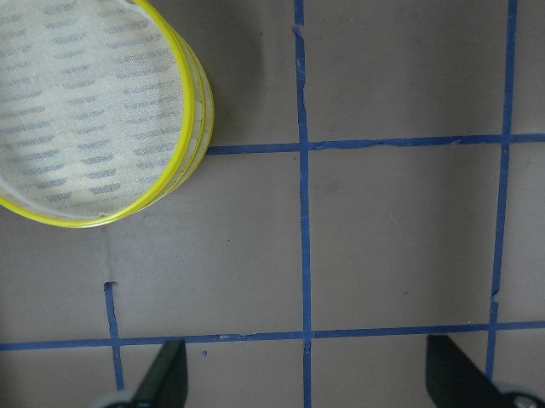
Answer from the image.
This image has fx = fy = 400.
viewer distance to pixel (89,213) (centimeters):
37
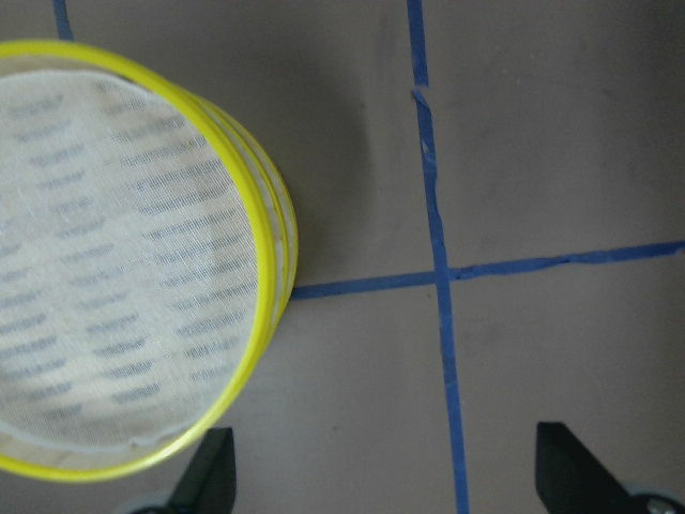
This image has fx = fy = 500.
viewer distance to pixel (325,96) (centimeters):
35
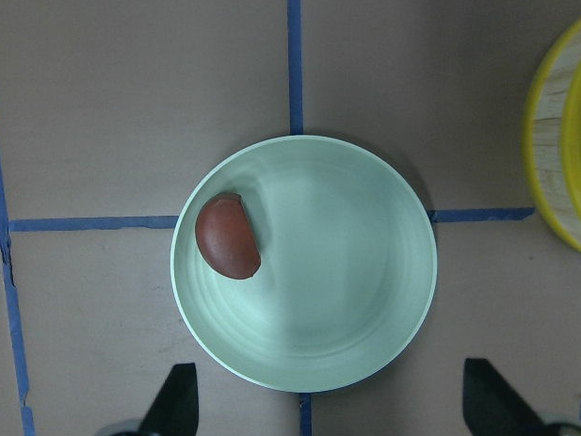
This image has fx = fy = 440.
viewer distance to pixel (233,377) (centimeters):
37
